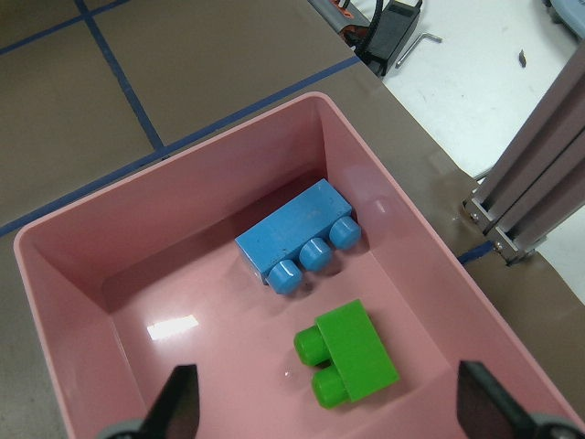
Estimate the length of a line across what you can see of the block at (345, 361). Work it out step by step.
True size ~ 6.2 cm
Edges: (323, 314), (362, 397)
Apparent size = sqrt((362 - 323)**2 + (397 - 314)**2) = 92 px
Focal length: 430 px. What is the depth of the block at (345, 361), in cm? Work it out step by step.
Distance from the camera = focal length * true size / apparent size = 430 * 6.2 / 92 = 29.0 cm
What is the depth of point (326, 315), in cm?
31.6
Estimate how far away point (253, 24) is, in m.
0.506
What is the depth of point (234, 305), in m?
0.357
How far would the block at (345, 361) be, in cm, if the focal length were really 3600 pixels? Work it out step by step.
Distance from the camera = focal length * true size / apparent size = 3600 * 6.2 / 92 = 242.6 cm
